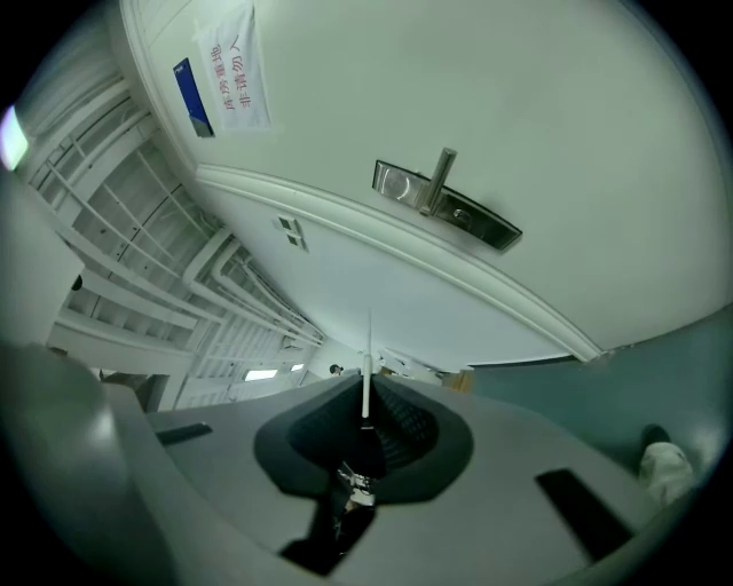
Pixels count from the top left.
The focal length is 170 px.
(1) Along the viewing direction, how far away is the point at (378, 261), in centimeters? No need to be exact.
Solution: 61cm
(2) Along the viewing direction, how far away is the point at (458, 151), in centimeters? No need to be exact.
Solution: 21cm
(3) Along the viewing direction, how far away is the point at (452, 364), in centimeters? No need to be exact.
Solution: 165cm
